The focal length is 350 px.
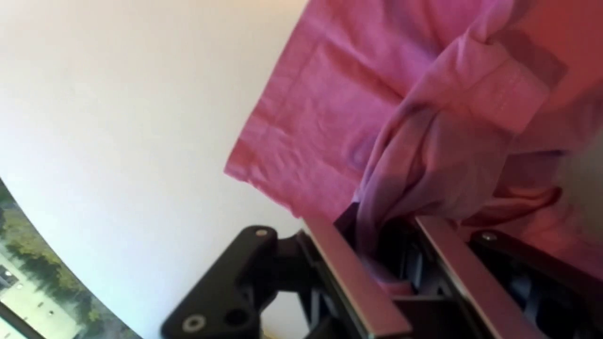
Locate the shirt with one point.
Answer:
(315, 127)

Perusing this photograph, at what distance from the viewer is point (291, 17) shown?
21.7 centimetres

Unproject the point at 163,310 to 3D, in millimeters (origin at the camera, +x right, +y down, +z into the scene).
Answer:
(-215, 213, 529)

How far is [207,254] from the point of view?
1.332 ft

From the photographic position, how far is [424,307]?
3.47 inches

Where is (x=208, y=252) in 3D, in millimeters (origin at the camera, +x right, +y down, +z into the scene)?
(-110, 95, 403)

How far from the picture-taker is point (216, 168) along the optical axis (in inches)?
12.57

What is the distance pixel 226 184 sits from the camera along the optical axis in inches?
12.87

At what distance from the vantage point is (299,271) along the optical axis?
0.400 feet

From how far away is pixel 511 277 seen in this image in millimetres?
107

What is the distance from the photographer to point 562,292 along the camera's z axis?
9.2cm
